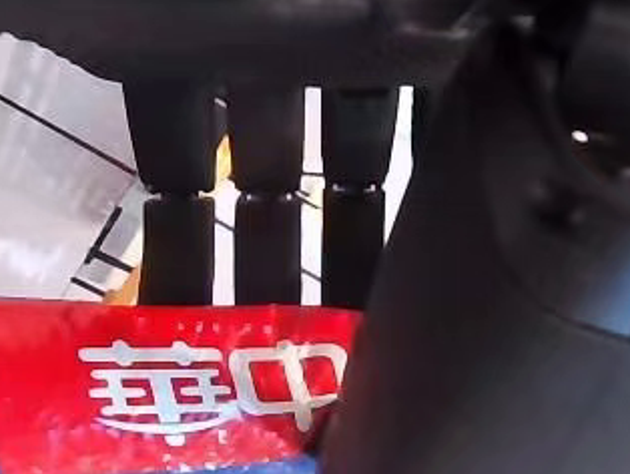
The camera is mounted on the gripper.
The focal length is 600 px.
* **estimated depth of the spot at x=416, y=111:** 12 centimeters
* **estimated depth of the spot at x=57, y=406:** 8 centimeters
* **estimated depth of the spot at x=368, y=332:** 7 centimeters
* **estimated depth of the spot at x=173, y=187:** 13 centimeters
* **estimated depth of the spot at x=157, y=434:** 9 centimeters
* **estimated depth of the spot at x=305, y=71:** 7 centimeters
